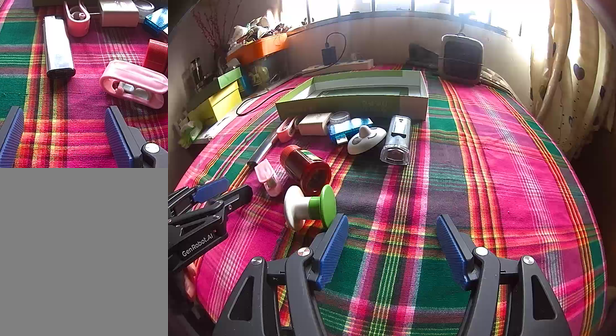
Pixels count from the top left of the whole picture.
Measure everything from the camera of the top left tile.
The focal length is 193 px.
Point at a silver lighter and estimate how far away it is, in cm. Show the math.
Pixel: (58, 47)
Opposite edges: (45, 47), (70, 45)
Size in the image = √((70 − 45)² + (47 − 45)²) = 25 px
Actual size ≈ 2.1 cm
Depth = focal length × actual size / size in the image = 193 × 2.1 / 25 = 16.2 cm
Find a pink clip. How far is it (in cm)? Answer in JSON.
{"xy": [134, 84], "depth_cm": 11.7}
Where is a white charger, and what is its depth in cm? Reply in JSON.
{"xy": [118, 12], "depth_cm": 18.4}
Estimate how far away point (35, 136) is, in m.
0.115
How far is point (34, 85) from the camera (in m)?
0.145
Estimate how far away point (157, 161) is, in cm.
6.4
